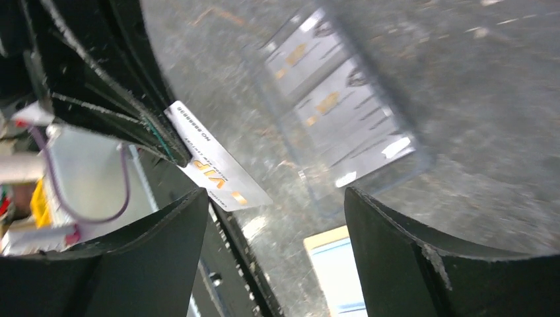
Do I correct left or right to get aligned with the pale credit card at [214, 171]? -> Left.
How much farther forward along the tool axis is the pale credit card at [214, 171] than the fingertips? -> 1.2in.
